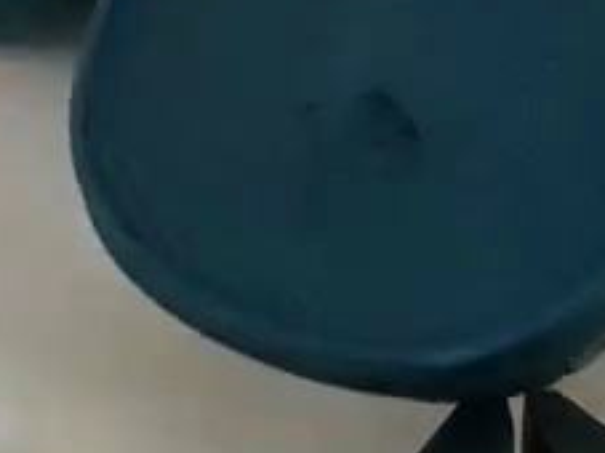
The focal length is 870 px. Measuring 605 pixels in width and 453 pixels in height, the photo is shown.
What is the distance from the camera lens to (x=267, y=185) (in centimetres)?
11.3

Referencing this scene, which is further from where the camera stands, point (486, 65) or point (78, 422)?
point (78, 422)

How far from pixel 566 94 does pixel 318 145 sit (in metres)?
0.032

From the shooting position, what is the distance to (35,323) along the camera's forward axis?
6.09 inches

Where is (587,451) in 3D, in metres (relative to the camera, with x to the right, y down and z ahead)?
(0.028, 0.022, 0.082)

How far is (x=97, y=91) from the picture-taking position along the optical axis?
0.413 feet

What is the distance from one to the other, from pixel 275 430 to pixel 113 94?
5.4 cm

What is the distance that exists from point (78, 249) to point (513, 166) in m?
0.080

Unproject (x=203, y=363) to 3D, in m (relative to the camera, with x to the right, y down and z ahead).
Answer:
(-0.015, 0.022, 0.140)

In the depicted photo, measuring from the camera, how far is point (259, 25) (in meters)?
0.122

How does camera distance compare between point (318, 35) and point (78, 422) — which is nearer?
point (318, 35)

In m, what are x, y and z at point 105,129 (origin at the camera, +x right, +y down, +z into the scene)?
(-0.026, -0.013, 0.123)

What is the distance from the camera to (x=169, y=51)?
0.124 m

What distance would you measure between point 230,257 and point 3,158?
67 millimetres

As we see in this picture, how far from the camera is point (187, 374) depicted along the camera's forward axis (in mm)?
141

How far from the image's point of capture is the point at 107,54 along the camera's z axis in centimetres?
12.7

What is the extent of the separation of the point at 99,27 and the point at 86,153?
1.9 cm

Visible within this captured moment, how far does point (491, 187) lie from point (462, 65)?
0.017 m

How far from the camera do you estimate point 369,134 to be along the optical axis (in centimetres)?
11.1

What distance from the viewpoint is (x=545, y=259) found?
0.323 ft
